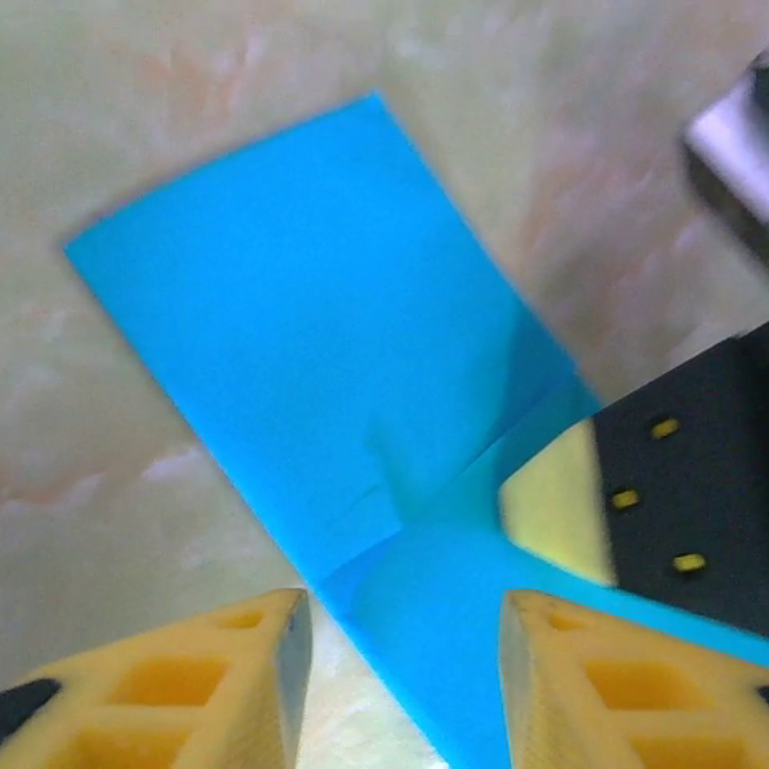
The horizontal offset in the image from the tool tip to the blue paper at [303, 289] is 0.028 m left.
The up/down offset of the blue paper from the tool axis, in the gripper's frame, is 0.013 m up.
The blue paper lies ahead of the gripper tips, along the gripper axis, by 0.089 m.
